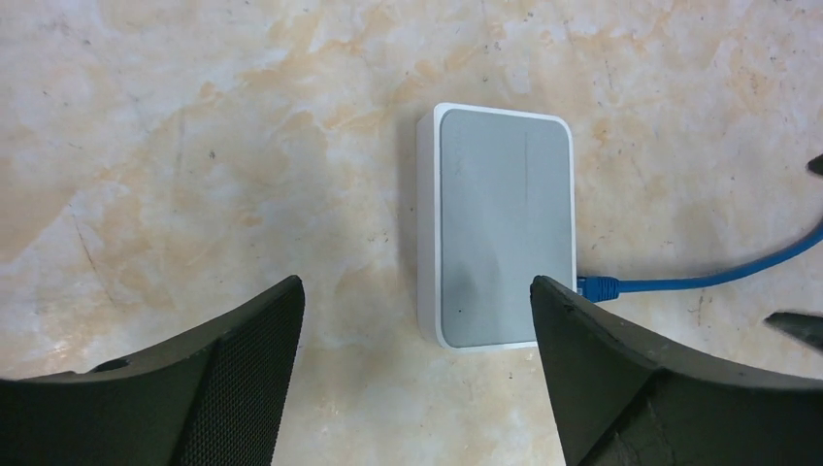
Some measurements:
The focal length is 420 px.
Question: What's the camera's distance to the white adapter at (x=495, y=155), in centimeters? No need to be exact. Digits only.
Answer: 18

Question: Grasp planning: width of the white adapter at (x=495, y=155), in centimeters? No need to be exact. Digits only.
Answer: 7

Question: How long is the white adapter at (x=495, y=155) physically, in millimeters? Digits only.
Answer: 101

